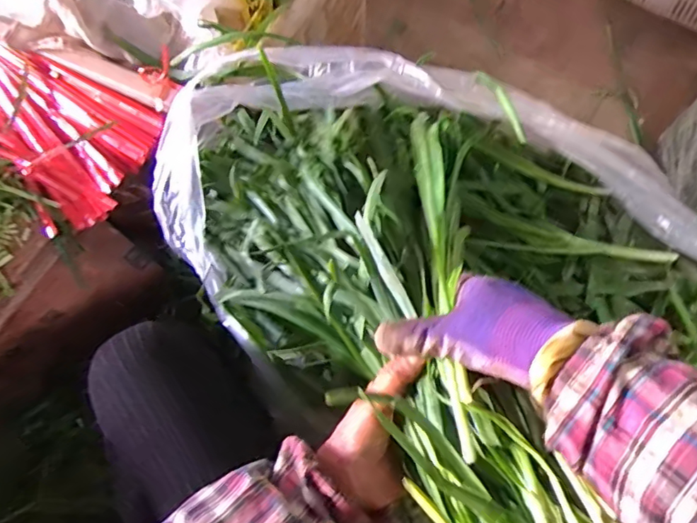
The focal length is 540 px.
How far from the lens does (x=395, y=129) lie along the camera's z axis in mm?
604

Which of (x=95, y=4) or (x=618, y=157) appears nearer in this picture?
(x=618, y=157)

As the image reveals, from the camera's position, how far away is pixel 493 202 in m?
0.58

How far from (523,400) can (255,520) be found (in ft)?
0.60

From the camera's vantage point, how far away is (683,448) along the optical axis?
0.759ft

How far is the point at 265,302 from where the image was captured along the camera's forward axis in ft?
1.46

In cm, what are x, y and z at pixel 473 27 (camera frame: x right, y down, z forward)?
(27.4, -50.9, 115.9)

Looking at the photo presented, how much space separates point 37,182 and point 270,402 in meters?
0.41

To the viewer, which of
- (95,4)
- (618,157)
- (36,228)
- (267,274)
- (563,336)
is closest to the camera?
(563,336)

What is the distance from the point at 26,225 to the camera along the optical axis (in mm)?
659

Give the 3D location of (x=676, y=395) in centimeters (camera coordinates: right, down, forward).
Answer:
(15.3, 6.3, 24.7)

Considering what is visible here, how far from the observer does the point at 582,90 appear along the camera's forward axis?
3.335 feet

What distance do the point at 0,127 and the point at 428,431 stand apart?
69.8 cm

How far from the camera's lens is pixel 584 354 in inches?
10.79

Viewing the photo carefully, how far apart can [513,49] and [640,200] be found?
0.65m

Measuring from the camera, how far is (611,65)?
1.05 m

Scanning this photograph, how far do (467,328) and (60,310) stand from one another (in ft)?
2.06

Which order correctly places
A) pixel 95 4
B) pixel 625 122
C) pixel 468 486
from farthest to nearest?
pixel 625 122, pixel 95 4, pixel 468 486

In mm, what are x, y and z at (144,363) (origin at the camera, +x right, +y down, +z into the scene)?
(-197, 99, 526)

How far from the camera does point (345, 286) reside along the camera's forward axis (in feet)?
1.33

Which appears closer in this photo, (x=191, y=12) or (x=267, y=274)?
(x=267, y=274)

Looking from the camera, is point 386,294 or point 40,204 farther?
point 40,204

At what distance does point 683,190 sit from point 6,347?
1062 mm
